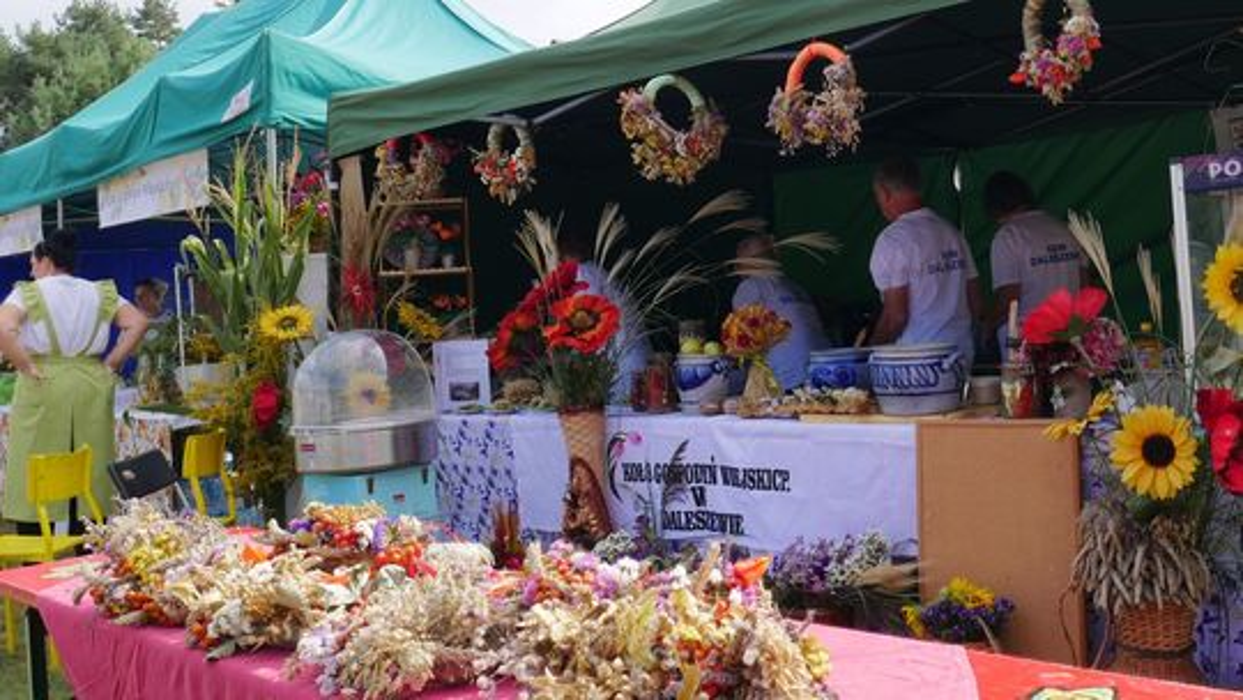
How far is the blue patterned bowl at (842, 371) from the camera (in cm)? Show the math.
Endpoints: (807, 368), (869, 368)
Actual size ≈ 20.1 cm
Apparent size = 869 - 807 = 62 px
Focal length ≈ 1190 px
Depth = focal length * actual size / apparent size = 1190 * 20.1 / 62 = 385.8 cm
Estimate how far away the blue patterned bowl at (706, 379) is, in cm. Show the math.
Endpoints: (699, 354), (699, 411)
Actual size ≈ 20.3 cm
Apparent size = 411 - 354 = 57 px
Depth = focal length * actual size / apparent size = 1190 * 20.3 / 57 = 423.8 cm
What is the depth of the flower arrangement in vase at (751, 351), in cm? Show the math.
Endpoints: (753, 304), (753, 402)
Actual size ≈ 33.7 cm
Apparent size = 402 - 304 = 98 px
Depth = focal length * actual size / apparent size = 1190 * 33.7 / 98 = 409.2 cm
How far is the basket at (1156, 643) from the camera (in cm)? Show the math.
Endpoints: (1109, 666), (1197, 666)
Actual size ≈ 19.9 cm
Apparent size = 1197 - 1109 = 88 px
Depth = focal length * actual size / apparent size = 1190 * 19.9 / 88 = 269.1 cm
